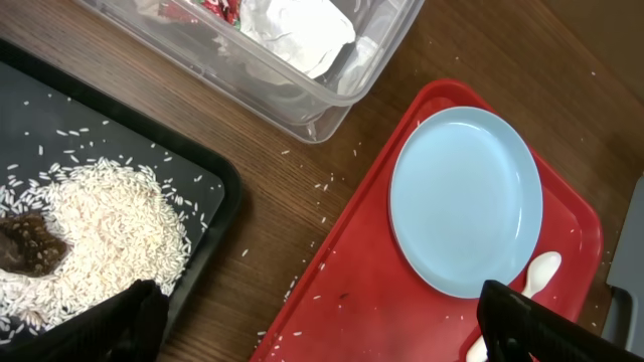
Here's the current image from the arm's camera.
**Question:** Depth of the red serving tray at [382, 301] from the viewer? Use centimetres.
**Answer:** 29.9 cm

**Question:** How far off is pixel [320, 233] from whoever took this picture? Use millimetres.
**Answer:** 287 mm

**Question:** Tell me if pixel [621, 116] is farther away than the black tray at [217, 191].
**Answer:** yes

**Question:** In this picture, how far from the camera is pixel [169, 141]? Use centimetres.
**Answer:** 24.3 cm

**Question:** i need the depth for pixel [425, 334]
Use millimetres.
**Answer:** 311 mm

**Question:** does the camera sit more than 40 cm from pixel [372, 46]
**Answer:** no

